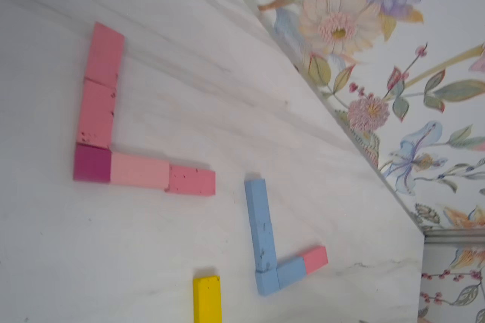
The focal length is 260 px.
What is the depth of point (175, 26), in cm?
32.7
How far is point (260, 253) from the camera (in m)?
0.348
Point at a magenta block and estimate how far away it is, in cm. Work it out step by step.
Position in the image: (91, 169)
Opposite edges: (91, 181), (94, 146)
Span in the image = sqrt((94 - 91)^2 + (181 - 146)^2) = 35 px
Physical span ≈ 3.1 cm
Distance from the camera = focal length * physical span / span in the image = 260 * 3.1 / 35 = 23.0 cm
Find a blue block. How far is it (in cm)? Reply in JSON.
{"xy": [290, 272], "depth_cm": 37.7}
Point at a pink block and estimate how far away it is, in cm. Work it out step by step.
Position in the image: (134, 171)
Opposite edges: (111, 168), (169, 174)
Span in the image = sqrt((169 - 111)^2 + (174 - 168)^2) = 58 px
Physical span ≈ 5.7 cm
Distance from the camera = focal length * physical span / span in the image = 260 * 5.7 / 58 = 25.6 cm
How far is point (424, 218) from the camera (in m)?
0.760
